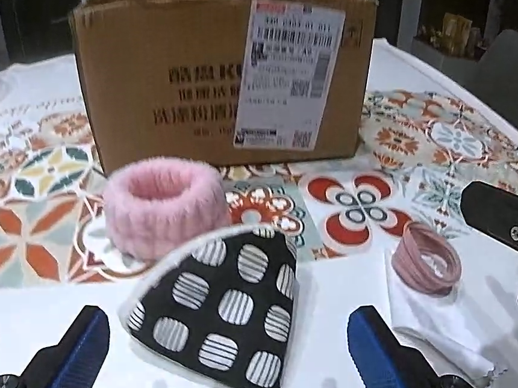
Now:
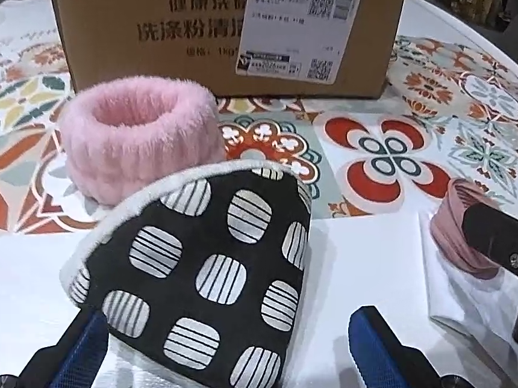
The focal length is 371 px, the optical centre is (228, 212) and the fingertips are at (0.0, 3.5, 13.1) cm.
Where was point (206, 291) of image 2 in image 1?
[226, 316]
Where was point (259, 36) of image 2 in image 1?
[251, 116]
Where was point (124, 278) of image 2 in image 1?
[169, 309]
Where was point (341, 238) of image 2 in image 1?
[322, 275]
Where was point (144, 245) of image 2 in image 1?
[182, 286]
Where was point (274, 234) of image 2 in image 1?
[271, 275]
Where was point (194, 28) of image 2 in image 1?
[199, 113]
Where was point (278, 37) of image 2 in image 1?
[267, 116]
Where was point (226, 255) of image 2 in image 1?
[238, 290]
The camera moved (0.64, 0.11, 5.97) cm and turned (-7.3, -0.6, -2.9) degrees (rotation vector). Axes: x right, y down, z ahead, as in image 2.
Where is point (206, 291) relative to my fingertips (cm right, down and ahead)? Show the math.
Match in image 1: (226, 316)
Lens distortion: too large to triangulate
Depth by eye ≈ 12.4 cm
Right of the camera = (x − centre x) × depth / focal length = (206 − 228) × 12.4 / 371 = -0.7 cm
Down from the camera = (y − centre y) × depth / focal length = (291 − 212) × 12.4 / 371 = 2.6 cm
From the fingertips = (right, down, depth) − fingertips = (-0.7, 2.6, 12.4) − (0.0, 3.5, 13.1) = (-0.7, -0.9, -0.7) cm
Would the fingertips close on that exact spot? yes
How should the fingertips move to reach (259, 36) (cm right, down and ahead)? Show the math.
Match in image 1: (251, 116)
Lens distortion: too large to triangulate
Depth by eye ≈ 22.0 cm
Right of the camera ≈ 2.0 cm
Down from the camera ≈ -11.4 cm
From the fingertips = (right, down, depth) − fingertips = (2.0, -11.4, 22.0) − (0.0, 3.5, 13.1) = (2.0, -14.9, 8.9) cm
Would the fingertips close on that exact spot? no
